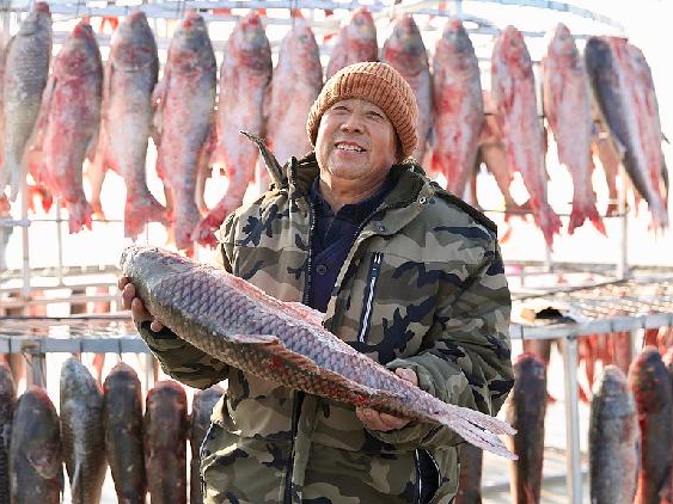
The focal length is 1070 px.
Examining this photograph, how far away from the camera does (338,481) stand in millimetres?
2629

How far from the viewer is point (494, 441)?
2.29 metres

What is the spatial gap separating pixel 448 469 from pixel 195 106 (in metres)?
3.23

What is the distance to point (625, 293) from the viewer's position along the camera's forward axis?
21.1 ft

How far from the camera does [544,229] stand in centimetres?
567

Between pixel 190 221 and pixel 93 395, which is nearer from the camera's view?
pixel 93 395

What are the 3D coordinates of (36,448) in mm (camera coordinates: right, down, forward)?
(-1252, 821, 4449)

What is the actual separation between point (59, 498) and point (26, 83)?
7.08ft

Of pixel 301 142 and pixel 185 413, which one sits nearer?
pixel 185 413

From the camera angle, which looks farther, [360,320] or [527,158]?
[527,158]

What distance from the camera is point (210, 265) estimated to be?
8.93ft

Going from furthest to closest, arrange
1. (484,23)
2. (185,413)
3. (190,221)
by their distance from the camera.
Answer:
1. (484,23)
2. (190,221)
3. (185,413)

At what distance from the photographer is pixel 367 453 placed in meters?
2.63

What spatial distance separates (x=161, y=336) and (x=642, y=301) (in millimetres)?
3762

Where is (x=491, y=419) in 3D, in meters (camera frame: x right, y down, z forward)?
(0.35, 0.38, 2.39)

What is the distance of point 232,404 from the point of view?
9.13 feet

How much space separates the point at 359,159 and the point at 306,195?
194 mm

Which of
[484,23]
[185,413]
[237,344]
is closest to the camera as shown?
[237,344]

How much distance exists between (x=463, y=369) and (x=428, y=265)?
0.88ft

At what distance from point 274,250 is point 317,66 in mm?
2986

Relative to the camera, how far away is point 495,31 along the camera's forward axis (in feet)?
21.5

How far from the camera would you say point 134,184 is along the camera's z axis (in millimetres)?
5534

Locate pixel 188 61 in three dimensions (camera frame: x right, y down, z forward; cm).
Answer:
(-77, -99, 553)
